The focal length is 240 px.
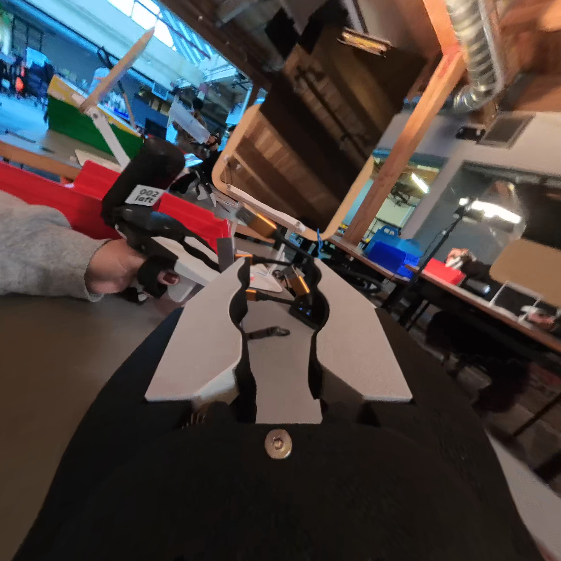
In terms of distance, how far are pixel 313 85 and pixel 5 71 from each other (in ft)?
21.214

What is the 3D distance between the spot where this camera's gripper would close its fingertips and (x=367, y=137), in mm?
506

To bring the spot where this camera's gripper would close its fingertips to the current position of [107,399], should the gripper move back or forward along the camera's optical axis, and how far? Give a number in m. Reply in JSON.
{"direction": "back", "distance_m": 0.091}

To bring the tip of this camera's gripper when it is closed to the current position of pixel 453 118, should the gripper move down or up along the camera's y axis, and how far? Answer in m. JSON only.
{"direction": "up", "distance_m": 2.358}

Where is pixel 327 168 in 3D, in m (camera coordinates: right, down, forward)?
(0.105, -0.251, 0.528)

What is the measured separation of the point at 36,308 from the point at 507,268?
176.0 cm

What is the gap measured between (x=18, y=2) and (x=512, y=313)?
7777 mm

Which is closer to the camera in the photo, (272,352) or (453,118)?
(272,352)

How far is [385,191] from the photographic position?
2.807 meters

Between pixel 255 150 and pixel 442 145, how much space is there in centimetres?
423.8

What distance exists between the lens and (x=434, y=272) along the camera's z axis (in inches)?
68.13

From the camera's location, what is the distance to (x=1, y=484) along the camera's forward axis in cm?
13.6

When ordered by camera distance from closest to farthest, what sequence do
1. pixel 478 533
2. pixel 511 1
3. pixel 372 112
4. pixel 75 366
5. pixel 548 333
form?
1. pixel 478 533
2. pixel 75 366
3. pixel 372 112
4. pixel 548 333
5. pixel 511 1

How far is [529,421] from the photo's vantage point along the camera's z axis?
5.836 ft

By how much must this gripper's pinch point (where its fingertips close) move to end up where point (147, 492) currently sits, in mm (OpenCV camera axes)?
(-24, 53, -110)

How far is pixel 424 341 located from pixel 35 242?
3564 mm

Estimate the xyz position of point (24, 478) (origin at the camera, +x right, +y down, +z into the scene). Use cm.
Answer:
(-15.4, 11.9, 14.2)

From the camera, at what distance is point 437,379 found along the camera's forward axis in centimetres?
6.7

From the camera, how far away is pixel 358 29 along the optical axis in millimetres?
572

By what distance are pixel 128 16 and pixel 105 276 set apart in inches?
279.94

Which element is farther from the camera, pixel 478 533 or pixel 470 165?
pixel 470 165

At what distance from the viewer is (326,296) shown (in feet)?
0.331

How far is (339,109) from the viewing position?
531 millimetres

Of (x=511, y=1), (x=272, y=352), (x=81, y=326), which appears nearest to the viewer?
(x=81, y=326)

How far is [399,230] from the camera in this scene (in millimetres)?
3794

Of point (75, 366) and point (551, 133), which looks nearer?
point (75, 366)

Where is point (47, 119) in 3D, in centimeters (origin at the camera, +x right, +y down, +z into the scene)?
(-78.1, -53.9, 78.9)
